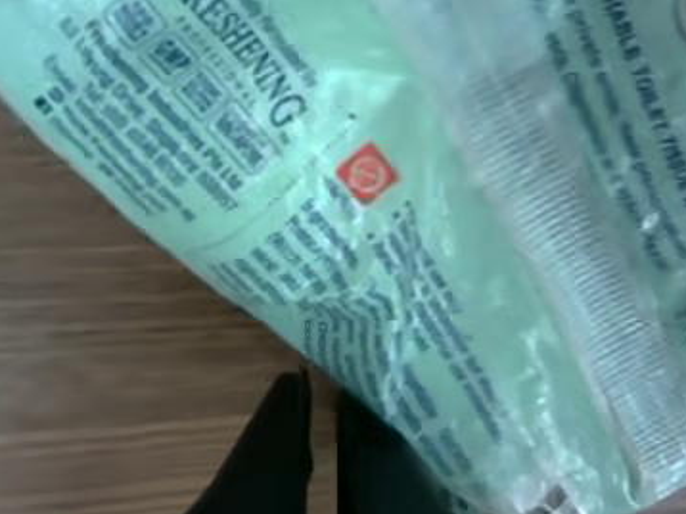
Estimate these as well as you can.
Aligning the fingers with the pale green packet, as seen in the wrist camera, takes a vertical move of 5.8 cm up.
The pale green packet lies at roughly 6.0 cm from the camera.
